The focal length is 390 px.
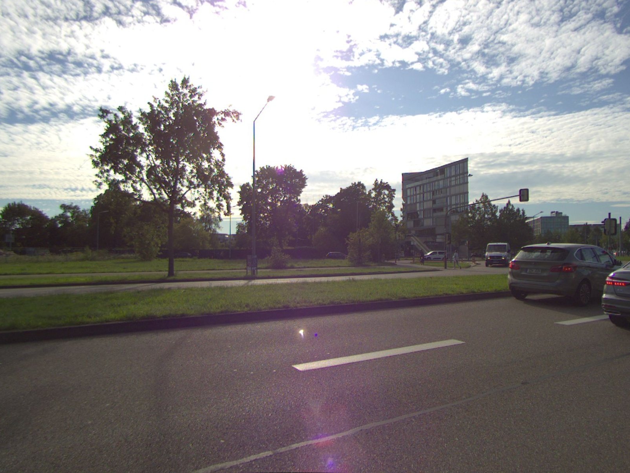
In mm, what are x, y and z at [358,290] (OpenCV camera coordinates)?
(1128, 1347, 10125)

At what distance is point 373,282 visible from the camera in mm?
12479

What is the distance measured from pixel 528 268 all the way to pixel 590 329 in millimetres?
3767

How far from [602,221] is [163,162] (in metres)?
26.5

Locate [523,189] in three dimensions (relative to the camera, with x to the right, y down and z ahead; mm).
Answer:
(16398, -3571, 31442)

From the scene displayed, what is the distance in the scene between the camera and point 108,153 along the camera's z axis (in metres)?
18.8

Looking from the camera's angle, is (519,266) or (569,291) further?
(519,266)

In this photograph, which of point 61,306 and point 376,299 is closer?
point 61,306

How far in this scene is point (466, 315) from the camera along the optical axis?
324 inches

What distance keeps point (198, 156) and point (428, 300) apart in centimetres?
1611

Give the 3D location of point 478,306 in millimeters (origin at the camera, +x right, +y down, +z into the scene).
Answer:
(3847, 1589, 9322)

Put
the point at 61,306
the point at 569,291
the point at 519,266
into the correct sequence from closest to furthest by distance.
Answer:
1. the point at 61,306
2. the point at 569,291
3. the point at 519,266

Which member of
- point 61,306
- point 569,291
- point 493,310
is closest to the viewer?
point 61,306

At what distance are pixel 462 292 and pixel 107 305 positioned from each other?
8.93 m

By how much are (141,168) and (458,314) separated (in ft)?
64.4

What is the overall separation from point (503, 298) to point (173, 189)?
17.1 metres

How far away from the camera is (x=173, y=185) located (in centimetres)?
2120

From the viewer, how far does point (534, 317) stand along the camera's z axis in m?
8.00

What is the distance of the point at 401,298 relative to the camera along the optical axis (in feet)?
31.8

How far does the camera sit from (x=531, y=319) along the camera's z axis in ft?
25.9

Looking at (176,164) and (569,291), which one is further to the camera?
(176,164)

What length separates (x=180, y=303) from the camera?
25.2ft

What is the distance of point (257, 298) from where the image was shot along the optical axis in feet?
27.8
